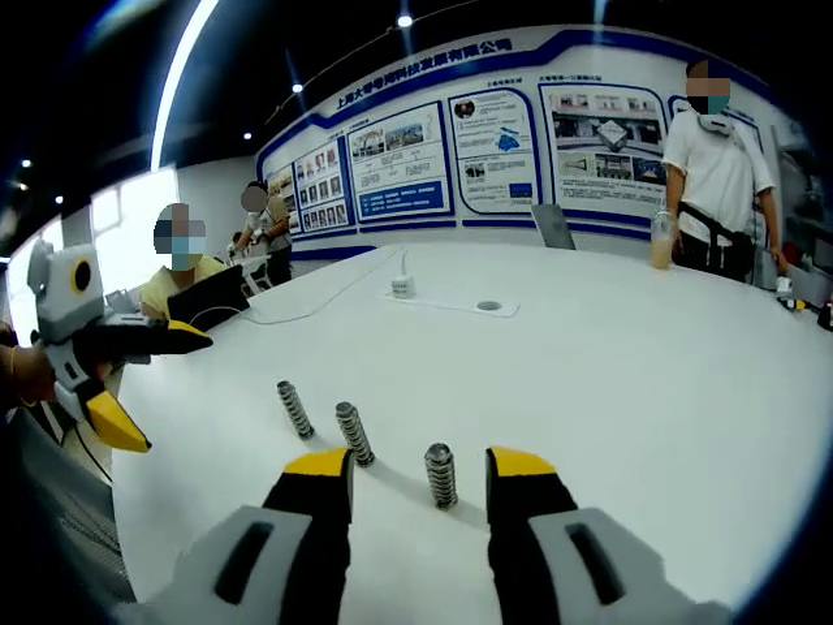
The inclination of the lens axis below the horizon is 22 deg.
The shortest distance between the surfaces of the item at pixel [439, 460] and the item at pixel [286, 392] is 128 mm.
